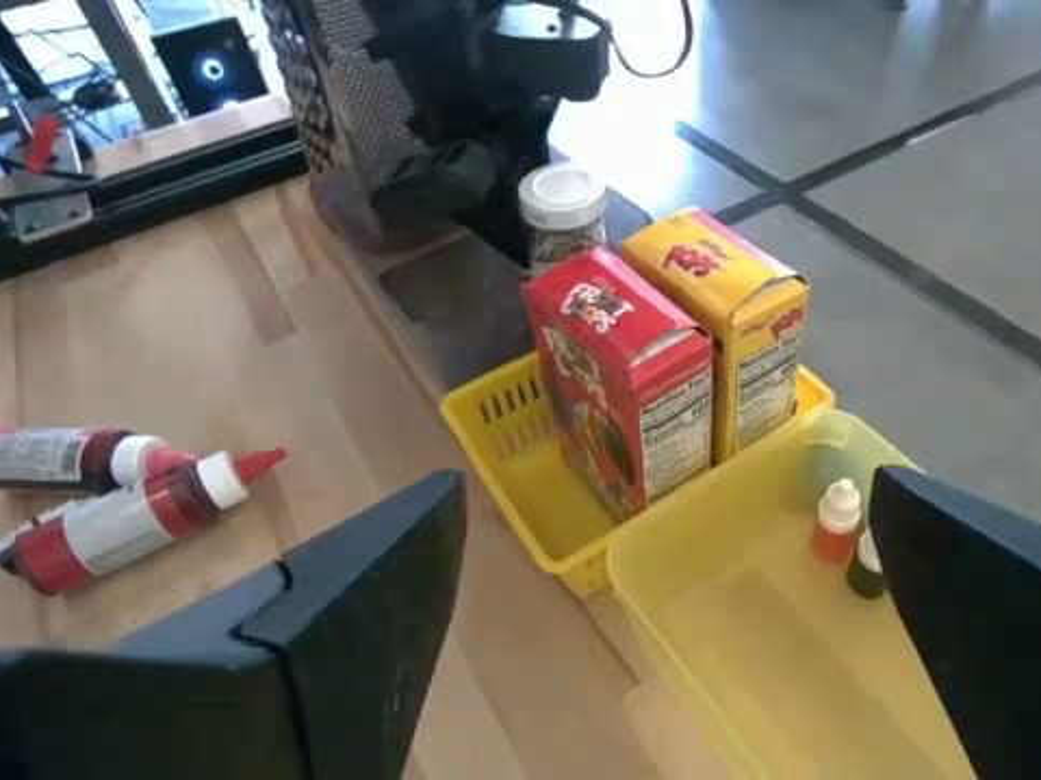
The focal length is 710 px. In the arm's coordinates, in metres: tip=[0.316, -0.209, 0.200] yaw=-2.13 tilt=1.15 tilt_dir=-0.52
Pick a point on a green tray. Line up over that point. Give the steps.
Green tray: at (731, 596)
Where the gripper would land: below the picture
Offset right in the picture: about 0.019 m
Offset up in the picture: about 0.092 m
Picture right, in the arm's axes = (cos(yaw), sin(yaw)) = (cos(-2.13), sin(-2.13)) = (-0.531, -0.848)
Picture up, in the arm's axes = (-sin(yaw), cos(yaw)) = (0.848, -0.531)
Move = offset right * picture right + offset up * picture up = 0.019 * (-0.531, -0.848) + 0.092 * (0.848, -0.531) = (0.068, -0.065) m
Goal = tip + move = (0.316, -0.209) + (0.068, -0.065) = (0.384, -0.274) m
Length of the move = sqrt(0.068^2 + (-0.065)^2) = 0.094 m
Already lined up (within 0.02 m)? 0.094 >= 0.02, so no
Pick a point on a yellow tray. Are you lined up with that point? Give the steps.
Yellow tray: at (497, 443)
Where the gripper would land: below the picture
Offset right in the picture: about -0.091 m
Offset up in the picture: about 0.172 m
Picture right, in the arm's axes = (cos(yaw), sin(yaw)) = (cos(-2.13), sin(-2.13)) = (-0.531, -0.848)
Picture up, in the arm's axes = (-sin(yaw), cos(yaw)) = (0.848, -0.531)
Move = offset right * picture right + offset up * picture up = -0.091 * (-0.531, -0.848) + 0.172 * (0.848, -0.531) = (0.194, -0.014) m
Goal = tip + move = (0.316, -0.209) + (0.194, -0.014) = (0.510, -0.223) m
Length of the move = sqrt(0.194^2 + (-0.014)^2) = 0.195 m
Lined up (within 0.02 m)? 0.195 >= 0.02, so no
